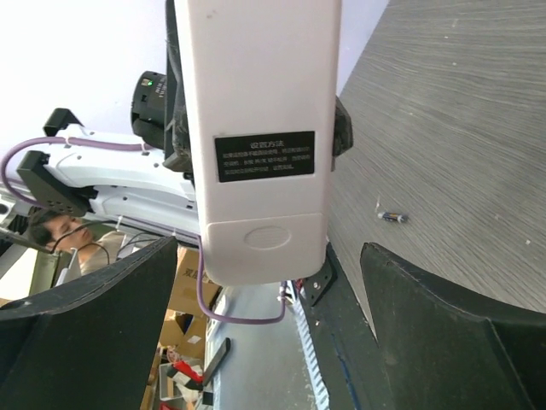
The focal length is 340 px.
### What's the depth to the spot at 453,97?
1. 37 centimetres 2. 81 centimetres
1

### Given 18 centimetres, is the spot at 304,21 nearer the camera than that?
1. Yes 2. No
1

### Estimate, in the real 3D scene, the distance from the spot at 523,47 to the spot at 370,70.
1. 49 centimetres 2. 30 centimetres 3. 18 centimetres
2

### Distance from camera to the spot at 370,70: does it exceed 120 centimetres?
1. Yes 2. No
2

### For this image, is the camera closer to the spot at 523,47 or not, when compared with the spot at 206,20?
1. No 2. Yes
1

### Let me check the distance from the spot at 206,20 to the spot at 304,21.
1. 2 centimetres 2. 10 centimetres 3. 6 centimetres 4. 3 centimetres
4

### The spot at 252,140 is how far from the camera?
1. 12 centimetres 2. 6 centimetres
1

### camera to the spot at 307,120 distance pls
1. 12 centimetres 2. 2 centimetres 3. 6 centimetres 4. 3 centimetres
1

